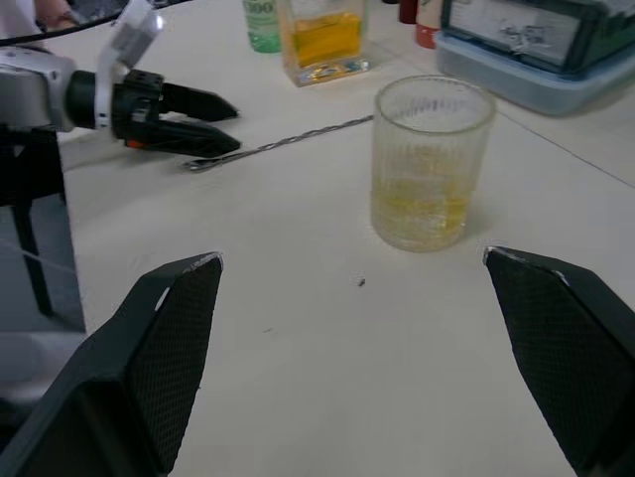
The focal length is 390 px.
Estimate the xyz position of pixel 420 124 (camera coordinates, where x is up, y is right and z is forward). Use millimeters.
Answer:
(74, 68, 258)

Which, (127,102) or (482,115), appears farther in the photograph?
(127,102)

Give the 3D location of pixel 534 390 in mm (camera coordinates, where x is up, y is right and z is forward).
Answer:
(-33, 46, 82)

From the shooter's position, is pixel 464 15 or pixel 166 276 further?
pixel 464 15

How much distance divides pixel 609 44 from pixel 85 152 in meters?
0.487

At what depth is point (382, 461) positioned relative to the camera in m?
0.177

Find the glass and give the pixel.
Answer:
(433,164)

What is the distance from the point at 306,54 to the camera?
41.7 cm

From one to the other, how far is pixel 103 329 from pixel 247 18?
0.517 m

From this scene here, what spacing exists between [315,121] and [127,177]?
0.180 m

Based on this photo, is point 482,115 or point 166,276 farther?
point 482,115

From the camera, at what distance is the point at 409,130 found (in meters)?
0.208

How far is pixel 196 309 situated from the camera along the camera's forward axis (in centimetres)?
8.4

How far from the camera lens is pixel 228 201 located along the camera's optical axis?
0.307m

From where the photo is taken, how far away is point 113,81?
1.020 feet

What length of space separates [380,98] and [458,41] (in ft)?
0.829

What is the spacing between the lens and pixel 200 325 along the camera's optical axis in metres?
0.086

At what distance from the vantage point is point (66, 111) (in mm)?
318
